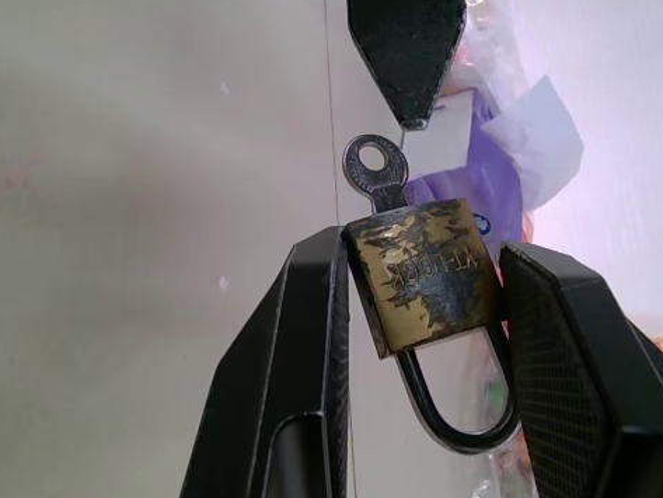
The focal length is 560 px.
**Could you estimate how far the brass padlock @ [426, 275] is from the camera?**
3.8 inches

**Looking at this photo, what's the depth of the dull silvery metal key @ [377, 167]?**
4.5 inches

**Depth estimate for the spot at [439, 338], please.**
3.7 inches

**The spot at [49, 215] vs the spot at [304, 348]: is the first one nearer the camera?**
no

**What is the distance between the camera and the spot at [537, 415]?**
3.1 inches

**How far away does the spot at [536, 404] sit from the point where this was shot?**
3.2 inches

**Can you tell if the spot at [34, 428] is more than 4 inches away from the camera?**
yes

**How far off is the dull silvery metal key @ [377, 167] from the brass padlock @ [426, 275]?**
1.2 inches

